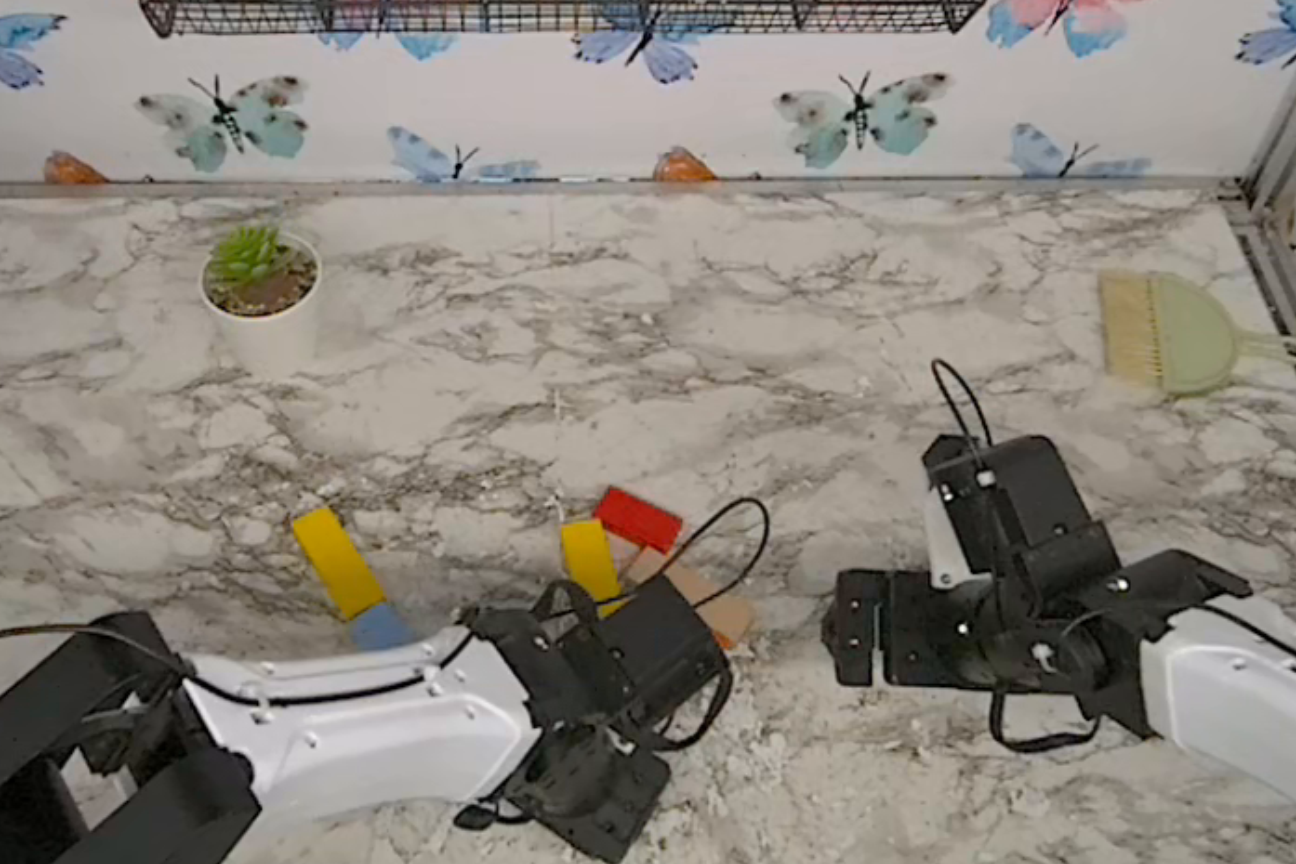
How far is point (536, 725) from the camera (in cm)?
61.5
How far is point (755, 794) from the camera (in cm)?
89.7
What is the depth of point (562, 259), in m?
1.18
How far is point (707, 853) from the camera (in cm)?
87.2
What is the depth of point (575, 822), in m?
0.79
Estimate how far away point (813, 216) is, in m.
1.22
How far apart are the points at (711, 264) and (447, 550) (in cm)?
34.8
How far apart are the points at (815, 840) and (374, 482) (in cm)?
39.8
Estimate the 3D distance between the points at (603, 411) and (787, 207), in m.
0.28
